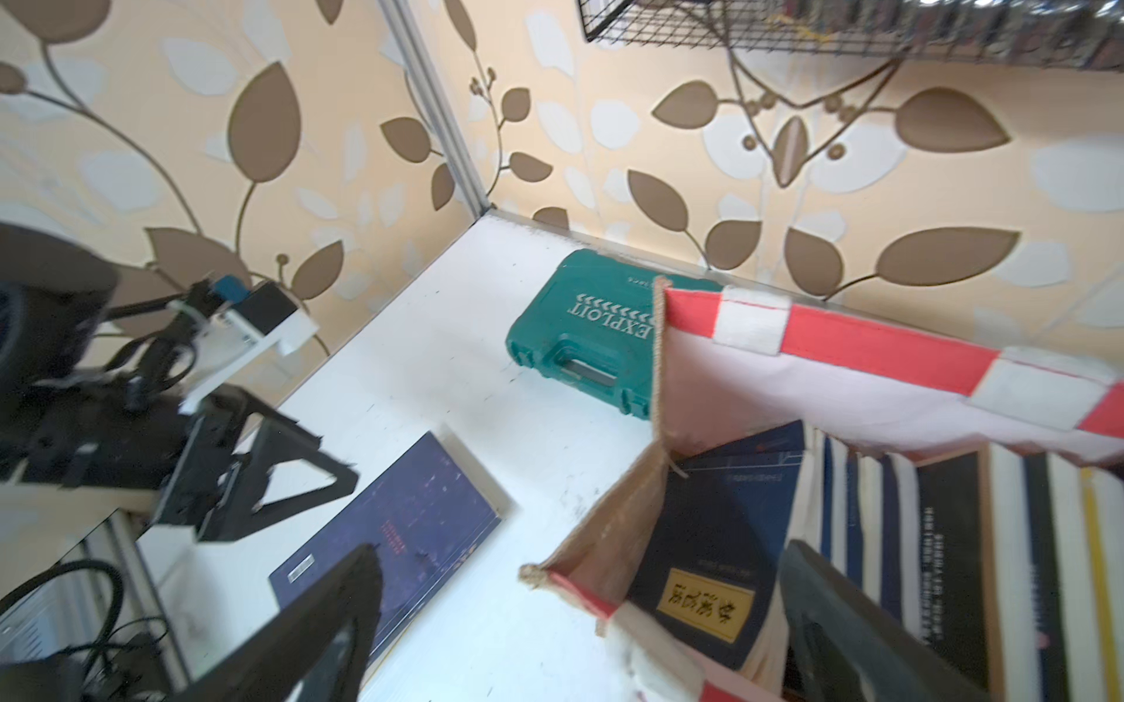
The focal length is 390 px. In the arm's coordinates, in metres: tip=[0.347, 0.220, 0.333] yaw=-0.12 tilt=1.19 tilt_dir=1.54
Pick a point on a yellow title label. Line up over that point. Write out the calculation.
Yellow title label: at (712, 605)
Going straight down, the gripper lands at: (621, 629)
Gap right in the picture ≈ 0.045 m
Gap up in the picture ≈ 0.022 m
Picture right, in the arm's axes = (cos(yaw), sin(yaw)) = (cos(-0.12), sin(-0.12)) = (0.993, -0.120)
Picture up, in the arm's axes = (-sin(yaw), cos(yaw)) = (0.120, 0.993)
Move = gap right × picture right + gap up × picture up = 0.045 × (0.993, -0.120) + 0.022 × (0.120, 0.993) = (0.047, 0.016) m
New position = tip + move = (0.347, 0.220) + (0.047, 0.016) = (0.394, 0.236) m
Distance to move = √(0.047² + 0.016²) = 0.050 m
Lined up already (within 0.02 m)? 0.050 ≥ 0.02, so no
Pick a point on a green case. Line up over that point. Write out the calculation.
Green case: at (579, 334)
Going straight down, the gripper lands at: (621, 629)
Gap right in the picture ≈ -0.051 m
Gap up in the picture ≈ 0.315 m
Picture right, in the arm's axes = (cos(yaw), sin(yaw)) = (cos(-0.12), sin(-0.12)) = (0.993, -0.120)
Picture up, in the arm's axes = (-sin(yaw), cos(yaw)) = (0.120, 0.993)
Move = gap right × picture right + gap up × picture up = -0.051 × (0.993, -0.120) + 0.315 × (0.120, 0.993) = (-0.013, 0.319) m
New position = tip + move = (0.347, 0.220) + (-0.013, 0.319) = (0.334, 0.539) m
Distance to move = √((-0.013)² + 0.319²) = 0.319 m
Lined up already (within 0.02 m)? 0.319 ≥ 0.02, so no
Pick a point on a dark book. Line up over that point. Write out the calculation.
Dark book: at (423, 515)
Going straight down, the gripper lands at: (621, 629)
Gap right in the picture ≈ -0.234 m
Gap up in the picture ≈ 0.125 m
Picture right, in the arm's axes = (cos(yaw), sin(yaw)) = (cos(-0.12), sin(-0.12)) = (0.993, -0.120)
Picture up, in the arm's axes = (-sin(yaw), cos(yaw)) = (0.120, 0.993)
Move = gap right × picture right + gap up × picture up = -0.234 × (0.993, -0.120) + 0.125 × (0.120, 0.993) = (-0.217, 0.152) m
New position = tip + move = (0.347, 0.220) + (-0.217, 0.152) = (0.130, 0.372) m
Distance to move = √((-0.217)² + 0.152²) = 0.265 m
Lined up already (within 0.02 m)? 0.265 ≥ 0.02, so no
